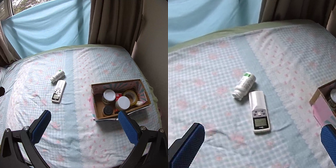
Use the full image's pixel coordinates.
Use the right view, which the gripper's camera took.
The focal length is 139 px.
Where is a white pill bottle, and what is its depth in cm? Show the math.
Pixel: (244, 85)
Opposite edges: (235, 99), (251, 74)
Size in the image = sqrt((251 - 235)^2 + (99 - 74)^2) = 30 px
True size ≈ 11.1 cm
Distance from the camera = focal length * true size / size in the image = 139 * 11.1 / 30 = 51.4 cm
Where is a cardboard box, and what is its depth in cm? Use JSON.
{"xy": [321, 108], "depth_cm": 45.0}
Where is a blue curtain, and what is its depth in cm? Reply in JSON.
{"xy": [173, 4], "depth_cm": 64.2}
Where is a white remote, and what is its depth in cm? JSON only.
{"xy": [259, 111], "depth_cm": 47.5}
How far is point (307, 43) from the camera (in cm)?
73.8
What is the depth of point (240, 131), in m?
0.442
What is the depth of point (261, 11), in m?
0.844
